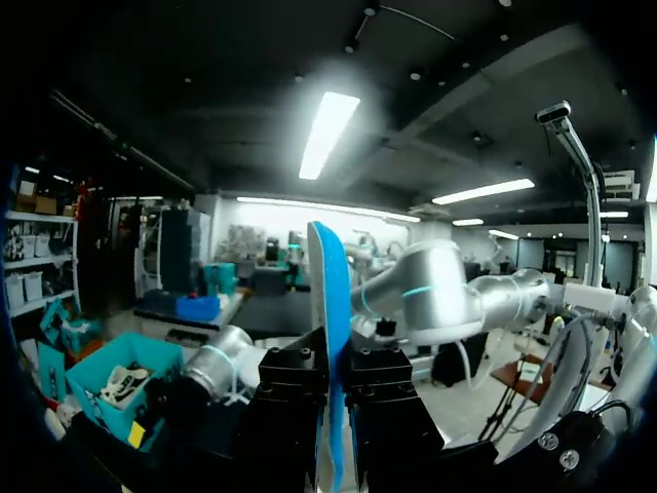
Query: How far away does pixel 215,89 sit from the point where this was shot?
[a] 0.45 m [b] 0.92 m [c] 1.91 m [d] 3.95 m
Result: c
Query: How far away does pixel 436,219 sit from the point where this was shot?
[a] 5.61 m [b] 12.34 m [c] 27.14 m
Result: a
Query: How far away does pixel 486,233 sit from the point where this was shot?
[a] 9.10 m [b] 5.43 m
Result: b
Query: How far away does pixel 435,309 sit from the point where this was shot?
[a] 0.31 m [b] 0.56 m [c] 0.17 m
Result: a
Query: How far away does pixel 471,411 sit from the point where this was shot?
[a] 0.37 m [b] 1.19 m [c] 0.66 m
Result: b
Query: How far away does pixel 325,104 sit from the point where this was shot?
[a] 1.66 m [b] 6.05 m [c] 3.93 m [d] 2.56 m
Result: a
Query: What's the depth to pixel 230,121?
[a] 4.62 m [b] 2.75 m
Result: b
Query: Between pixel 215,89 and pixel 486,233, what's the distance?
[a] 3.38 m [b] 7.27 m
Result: b
